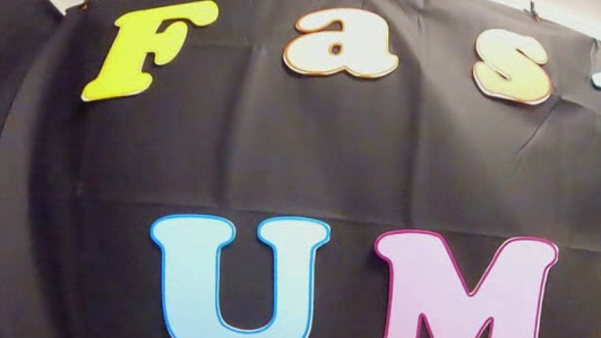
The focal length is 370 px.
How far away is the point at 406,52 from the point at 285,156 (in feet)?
1.19

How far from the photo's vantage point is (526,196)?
1.864 feet

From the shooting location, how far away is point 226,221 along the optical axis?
606mm

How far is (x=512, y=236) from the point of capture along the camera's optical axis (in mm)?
545

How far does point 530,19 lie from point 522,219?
2.077 ft

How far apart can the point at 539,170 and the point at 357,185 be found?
354 millimetres

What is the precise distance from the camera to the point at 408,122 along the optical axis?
0.66 metres

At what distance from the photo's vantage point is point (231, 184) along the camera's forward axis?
0.63 m

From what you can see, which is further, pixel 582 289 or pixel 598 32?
pixel 598 32

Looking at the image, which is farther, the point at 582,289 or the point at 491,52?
the point at 491,52

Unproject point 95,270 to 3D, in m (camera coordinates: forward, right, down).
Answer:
(0.619, -0.419, 0.194)

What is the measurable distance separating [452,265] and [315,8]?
0.70 m

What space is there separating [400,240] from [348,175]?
0.15m

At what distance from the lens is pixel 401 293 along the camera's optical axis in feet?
1.76

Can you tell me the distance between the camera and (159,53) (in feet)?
2.44

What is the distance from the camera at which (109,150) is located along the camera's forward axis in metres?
0.68

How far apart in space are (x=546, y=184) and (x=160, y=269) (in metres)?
0.73

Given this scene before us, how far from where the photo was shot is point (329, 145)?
25.17 inches

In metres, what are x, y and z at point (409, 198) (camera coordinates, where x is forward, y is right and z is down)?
(0.602, 0.186, 0.054)

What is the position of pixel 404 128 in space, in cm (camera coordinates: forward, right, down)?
(65.2, 18.7, -9.2)
